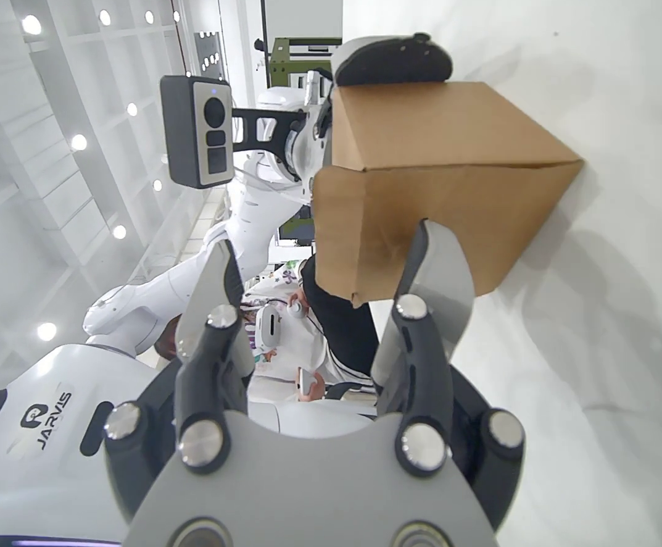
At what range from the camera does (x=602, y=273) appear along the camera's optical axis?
0.096 m

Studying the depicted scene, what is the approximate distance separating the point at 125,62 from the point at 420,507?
21.374 feet

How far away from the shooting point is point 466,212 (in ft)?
0.365

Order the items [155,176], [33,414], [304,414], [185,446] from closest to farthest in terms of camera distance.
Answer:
[185,446] → [33,414] → [304,414] → [155,176]

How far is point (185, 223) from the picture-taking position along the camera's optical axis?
6100mm

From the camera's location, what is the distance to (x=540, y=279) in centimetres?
12.6

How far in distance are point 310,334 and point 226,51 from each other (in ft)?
21.262

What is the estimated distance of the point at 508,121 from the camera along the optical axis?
11.2 cm

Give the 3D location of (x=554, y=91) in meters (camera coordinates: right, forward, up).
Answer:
(0.086, 0.100, 0.069)

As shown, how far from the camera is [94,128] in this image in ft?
13.081

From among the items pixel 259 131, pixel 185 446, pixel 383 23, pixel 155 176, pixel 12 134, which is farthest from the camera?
pixel 155 176

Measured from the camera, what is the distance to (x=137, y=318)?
1.903 ft

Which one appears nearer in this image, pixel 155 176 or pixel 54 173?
pixel 54 173

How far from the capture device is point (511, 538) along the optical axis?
169mm

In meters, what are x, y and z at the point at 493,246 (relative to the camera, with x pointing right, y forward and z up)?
(0.071, 0.127, 0.012)

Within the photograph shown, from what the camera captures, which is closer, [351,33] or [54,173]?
[351,33]

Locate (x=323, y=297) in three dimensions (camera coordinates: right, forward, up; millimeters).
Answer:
(-22, 881, -63)

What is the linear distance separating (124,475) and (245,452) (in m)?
0.027

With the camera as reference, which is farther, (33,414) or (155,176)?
(155,176)

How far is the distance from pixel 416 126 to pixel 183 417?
0.120 m

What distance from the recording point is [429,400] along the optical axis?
6.6 centimetres

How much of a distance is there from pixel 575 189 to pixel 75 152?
5.874 meters

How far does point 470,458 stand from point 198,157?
0.644 ft
